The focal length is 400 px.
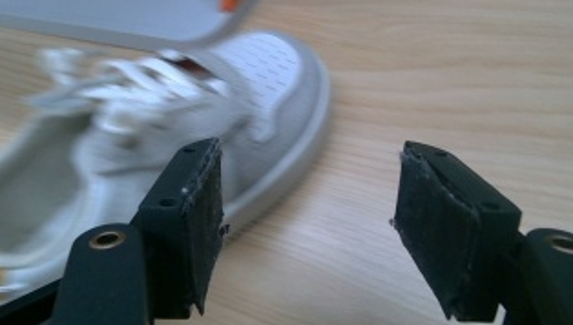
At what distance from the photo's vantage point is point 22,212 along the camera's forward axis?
135 millimetres

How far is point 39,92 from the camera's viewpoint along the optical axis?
0.23 meters

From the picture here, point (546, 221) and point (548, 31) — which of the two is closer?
point (546, 221)

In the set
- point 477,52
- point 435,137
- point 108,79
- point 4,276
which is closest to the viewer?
point 4,276

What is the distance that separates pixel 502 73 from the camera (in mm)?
194

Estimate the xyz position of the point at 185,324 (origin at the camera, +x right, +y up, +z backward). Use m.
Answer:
(-0.037, -0.058, -0.143)

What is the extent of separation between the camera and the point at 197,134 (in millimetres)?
124

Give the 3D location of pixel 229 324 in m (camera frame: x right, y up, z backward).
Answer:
(-0.020, -0.057, -0.141)

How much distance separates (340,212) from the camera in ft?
0.53

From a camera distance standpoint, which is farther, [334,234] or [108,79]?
[334,234]

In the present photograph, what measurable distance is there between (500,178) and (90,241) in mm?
153

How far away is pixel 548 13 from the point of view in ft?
0.71

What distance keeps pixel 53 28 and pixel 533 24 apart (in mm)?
295

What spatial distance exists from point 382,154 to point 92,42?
0.665ft

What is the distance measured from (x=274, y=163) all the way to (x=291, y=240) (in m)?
0.03

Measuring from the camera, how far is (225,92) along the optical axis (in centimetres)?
13.6

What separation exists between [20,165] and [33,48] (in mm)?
172

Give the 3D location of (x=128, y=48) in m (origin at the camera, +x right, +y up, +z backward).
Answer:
(-0.099, 0.072, -0.246)

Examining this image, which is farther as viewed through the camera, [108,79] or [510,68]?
[510,68]

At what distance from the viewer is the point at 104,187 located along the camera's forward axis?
105 millimetres

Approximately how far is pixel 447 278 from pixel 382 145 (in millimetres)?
103

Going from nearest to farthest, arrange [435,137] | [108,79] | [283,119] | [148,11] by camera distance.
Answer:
[108,79]
[283,119]
[435,137]
[148,11]

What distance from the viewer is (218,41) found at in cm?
22.9
